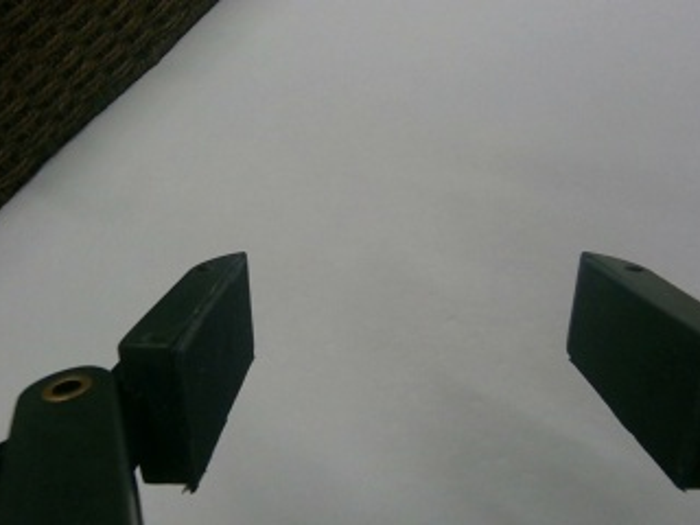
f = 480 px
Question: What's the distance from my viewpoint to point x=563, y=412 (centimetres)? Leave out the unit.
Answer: 14.9

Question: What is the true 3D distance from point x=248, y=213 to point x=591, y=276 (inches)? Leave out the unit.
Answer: 7.3

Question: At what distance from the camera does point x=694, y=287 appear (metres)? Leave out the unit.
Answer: 0.153

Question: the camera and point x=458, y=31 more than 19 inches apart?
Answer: No.

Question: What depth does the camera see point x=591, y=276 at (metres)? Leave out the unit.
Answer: 0.093

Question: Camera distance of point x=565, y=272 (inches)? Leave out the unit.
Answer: 6.8

